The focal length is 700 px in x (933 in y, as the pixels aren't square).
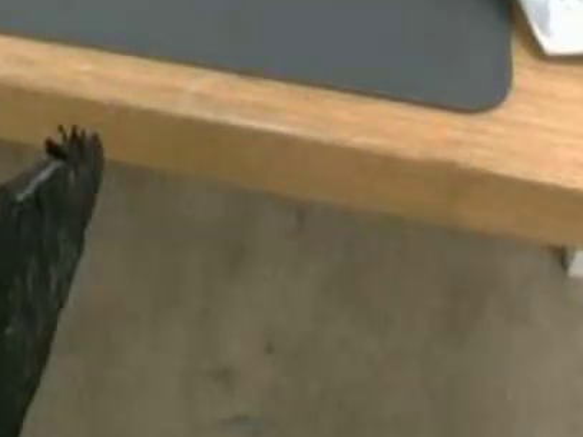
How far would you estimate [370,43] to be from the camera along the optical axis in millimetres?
252

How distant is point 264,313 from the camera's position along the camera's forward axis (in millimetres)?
1072

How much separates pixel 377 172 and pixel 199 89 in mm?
65

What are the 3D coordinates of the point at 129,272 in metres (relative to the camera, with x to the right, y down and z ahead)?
(-0.249, 0.062, 1.106)

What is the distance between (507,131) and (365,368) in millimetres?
814

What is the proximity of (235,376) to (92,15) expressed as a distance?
795mm

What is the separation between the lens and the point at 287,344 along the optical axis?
3.426ft

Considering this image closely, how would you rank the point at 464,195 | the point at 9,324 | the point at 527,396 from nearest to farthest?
the point at 9,324 → the point at 464,195 → the point at 527,396

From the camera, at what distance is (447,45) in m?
0.251

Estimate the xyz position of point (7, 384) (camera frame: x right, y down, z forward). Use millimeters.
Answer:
(-38, 16, 96)

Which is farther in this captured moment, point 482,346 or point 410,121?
point 482,346

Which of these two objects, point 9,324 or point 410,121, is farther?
point 410,121

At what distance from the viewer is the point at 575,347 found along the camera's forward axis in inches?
41.29

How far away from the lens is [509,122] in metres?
0.236

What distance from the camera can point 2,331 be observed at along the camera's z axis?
0.095 meters

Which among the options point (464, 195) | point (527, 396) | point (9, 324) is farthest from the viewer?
point (527, 396)

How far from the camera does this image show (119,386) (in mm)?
1009

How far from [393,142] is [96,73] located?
0.343ft

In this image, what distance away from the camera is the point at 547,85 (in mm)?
244

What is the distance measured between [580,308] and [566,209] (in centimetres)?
93.8

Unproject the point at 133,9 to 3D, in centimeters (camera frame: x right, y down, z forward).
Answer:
(-5.8, -5.8, 25.8)

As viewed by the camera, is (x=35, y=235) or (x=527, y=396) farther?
(x=527, y=396)

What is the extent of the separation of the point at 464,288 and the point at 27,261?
3.443 ft
